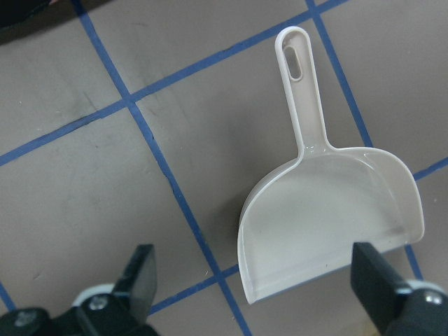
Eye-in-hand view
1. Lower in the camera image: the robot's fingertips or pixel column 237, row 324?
pixel column 237, row 324
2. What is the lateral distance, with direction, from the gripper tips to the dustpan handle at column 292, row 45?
52 mm right
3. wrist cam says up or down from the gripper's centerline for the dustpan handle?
up
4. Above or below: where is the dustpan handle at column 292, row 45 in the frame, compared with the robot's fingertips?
above
